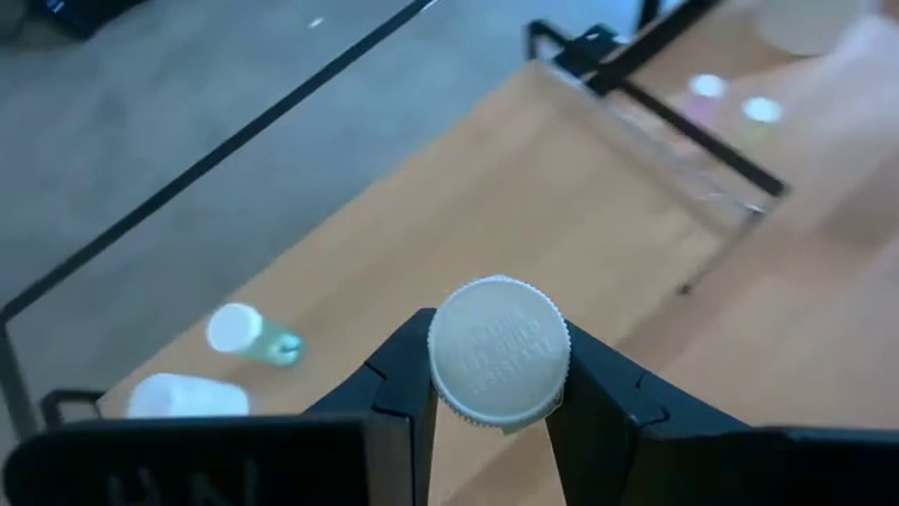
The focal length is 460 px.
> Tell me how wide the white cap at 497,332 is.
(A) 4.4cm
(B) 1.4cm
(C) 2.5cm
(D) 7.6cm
C
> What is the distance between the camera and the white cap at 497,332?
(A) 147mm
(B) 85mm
B
